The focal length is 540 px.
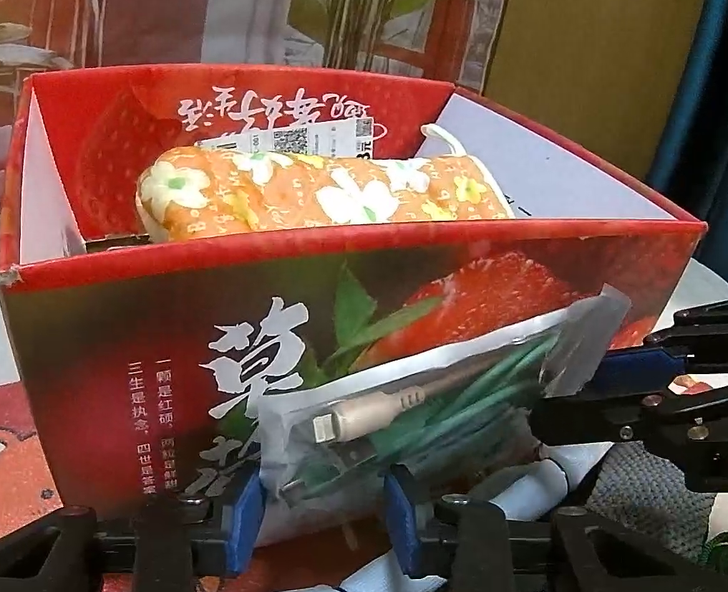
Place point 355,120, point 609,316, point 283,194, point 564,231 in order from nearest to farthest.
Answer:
point 564,231, point 609,316, point 283,194, point 355,120

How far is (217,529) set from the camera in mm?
89

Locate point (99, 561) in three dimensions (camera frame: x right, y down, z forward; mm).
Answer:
(-45, 45, 75)

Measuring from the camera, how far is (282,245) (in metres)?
0.116

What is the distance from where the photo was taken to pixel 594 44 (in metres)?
0.664

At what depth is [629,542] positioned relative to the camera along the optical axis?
78mm

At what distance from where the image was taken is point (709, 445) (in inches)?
4.95

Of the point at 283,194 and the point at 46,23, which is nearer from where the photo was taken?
the point at 283,194

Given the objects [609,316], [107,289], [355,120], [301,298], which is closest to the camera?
[107,289]

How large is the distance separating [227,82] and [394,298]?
0.746 feet

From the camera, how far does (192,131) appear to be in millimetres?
308

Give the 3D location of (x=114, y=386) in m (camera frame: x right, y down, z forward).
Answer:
(-0.057, 0.020, 0.111)

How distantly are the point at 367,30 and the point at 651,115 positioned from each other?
452mm

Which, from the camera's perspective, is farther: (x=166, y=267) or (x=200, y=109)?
(x=200, y=109)

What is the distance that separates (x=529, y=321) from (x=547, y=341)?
0.041ft

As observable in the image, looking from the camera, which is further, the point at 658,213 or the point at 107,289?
the point at 658,213

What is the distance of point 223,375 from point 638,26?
0.792 metres

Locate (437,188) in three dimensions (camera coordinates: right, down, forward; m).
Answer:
(0.040, -0.059, 0.288)

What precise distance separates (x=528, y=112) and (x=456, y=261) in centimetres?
68.4

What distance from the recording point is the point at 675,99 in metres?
0.660

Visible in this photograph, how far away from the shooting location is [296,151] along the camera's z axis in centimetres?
35.3

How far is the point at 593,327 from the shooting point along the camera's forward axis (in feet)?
0.622

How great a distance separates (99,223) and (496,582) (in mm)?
316
